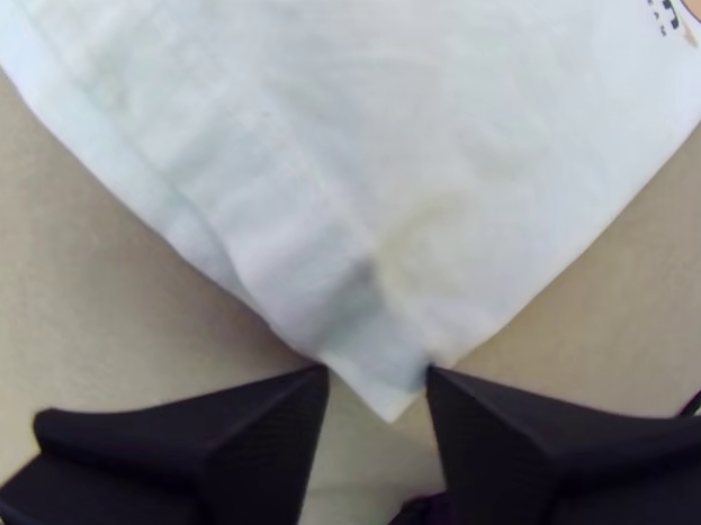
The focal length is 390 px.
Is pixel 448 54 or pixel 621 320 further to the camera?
pixel 621 320

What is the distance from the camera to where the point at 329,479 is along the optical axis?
13.4 centimetres

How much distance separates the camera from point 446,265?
0.110 m

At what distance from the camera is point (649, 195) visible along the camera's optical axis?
0.370 feet

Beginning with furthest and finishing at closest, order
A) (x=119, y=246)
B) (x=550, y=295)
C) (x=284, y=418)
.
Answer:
(x=550, y=295)
(x=119, y=246)
(x=284, y=418)

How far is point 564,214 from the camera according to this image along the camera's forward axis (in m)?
0.110

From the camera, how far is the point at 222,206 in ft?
0.314

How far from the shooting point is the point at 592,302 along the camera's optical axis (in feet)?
0.407

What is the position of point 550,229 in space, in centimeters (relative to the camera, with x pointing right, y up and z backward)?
(6.3, 1.1, -11.1)

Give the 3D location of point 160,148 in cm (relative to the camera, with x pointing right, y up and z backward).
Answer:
(-4.9, 2.9, -8.8)

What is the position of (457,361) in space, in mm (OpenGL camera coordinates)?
(35, -33, -121)

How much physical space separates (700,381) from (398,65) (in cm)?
26.0

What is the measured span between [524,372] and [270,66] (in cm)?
13.0

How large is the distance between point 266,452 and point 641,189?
0.477 feet

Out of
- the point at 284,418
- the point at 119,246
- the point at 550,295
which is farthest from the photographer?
the point at 550,295

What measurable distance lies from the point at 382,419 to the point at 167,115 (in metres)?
0.116

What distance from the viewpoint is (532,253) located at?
0.113 m

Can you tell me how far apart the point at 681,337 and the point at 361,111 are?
0.191 meters

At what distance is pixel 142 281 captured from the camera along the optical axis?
9.8 centimetres

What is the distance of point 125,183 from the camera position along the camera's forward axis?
89mm

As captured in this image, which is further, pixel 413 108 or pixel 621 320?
pixel 621 320

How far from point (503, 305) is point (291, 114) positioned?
8.6 cm

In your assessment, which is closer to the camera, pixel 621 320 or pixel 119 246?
pixel 119 246
